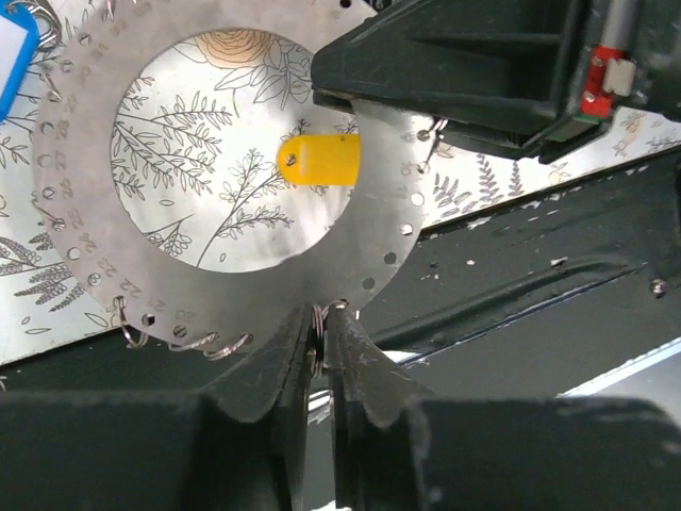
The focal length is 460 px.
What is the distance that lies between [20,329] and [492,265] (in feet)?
0.744

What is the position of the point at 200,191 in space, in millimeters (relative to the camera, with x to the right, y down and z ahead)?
(-61, -28, 199)

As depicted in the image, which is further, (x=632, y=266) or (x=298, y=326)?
(x=632, y=266)

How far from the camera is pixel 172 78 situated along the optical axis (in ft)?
0.622

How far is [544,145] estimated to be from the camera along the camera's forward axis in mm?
176

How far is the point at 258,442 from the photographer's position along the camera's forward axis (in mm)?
64

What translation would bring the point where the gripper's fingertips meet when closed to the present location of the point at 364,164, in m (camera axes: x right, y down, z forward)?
(0.015, -0.053, 0.017)

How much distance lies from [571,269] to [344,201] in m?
0.147

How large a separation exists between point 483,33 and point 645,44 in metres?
0.044

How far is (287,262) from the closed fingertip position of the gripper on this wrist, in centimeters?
3.2

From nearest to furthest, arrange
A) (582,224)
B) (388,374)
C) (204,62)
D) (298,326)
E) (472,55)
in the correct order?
(388,374) → (298,326) → (472,55) → (204,62) → (582,224)

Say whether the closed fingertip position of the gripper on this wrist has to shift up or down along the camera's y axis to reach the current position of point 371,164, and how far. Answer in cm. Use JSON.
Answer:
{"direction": "up", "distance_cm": 5.3}

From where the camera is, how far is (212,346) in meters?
0.168

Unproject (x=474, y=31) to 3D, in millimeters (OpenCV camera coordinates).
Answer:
(43, -73, 149)

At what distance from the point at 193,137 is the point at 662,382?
1.082 ft

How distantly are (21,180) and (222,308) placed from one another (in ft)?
0.314

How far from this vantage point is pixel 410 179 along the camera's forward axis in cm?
16.4

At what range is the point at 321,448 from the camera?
0.752 ft

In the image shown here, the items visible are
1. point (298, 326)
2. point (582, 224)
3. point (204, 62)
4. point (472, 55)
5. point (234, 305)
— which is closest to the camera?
point (298, 326)

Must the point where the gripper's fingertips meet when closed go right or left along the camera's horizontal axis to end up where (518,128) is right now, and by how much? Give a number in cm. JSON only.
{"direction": "right", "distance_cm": 6.5}

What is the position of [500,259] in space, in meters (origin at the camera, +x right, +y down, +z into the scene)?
(0.088, 0.002, 0.254)

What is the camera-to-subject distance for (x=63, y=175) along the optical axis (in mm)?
170

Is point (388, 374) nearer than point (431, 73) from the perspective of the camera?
Yes

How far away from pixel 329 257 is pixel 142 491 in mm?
136

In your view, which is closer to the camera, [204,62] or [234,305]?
[234,305]

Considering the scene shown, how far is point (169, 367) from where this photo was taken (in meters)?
0.202

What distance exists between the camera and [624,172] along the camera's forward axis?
0.905 feet
